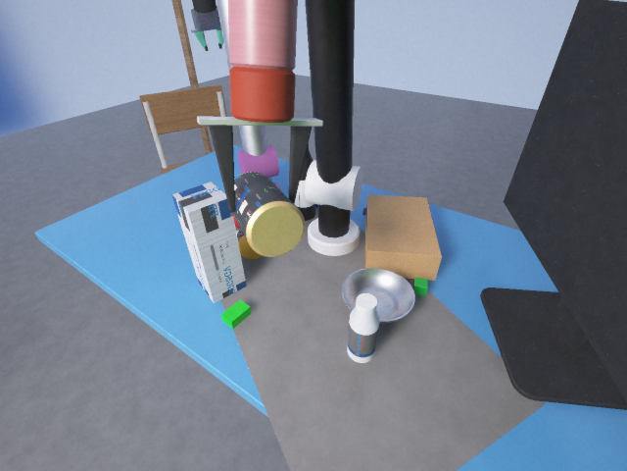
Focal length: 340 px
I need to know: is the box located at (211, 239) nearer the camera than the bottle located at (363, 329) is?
No.

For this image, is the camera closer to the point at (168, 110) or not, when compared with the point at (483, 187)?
Yes.

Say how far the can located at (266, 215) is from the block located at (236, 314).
313 mm.

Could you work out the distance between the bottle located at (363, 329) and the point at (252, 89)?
349 mm.

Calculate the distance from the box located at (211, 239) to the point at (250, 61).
330 mm.

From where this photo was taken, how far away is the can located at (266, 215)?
350 mm.

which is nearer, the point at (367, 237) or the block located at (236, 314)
The block located at (236, 314).

